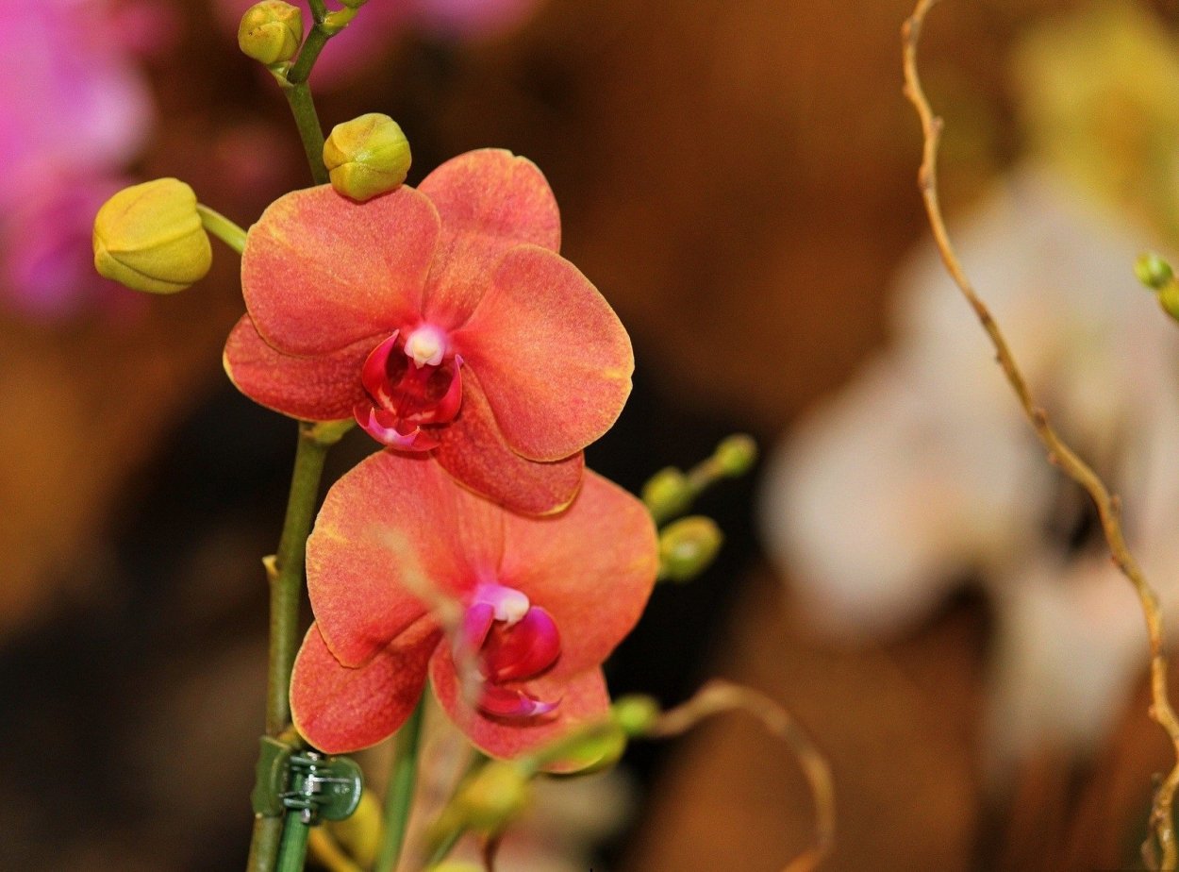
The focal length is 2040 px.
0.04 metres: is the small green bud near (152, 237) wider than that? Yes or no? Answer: no
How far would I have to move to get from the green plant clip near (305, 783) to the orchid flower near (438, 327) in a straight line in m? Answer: 0.084
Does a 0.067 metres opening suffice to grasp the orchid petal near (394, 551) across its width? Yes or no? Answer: yes
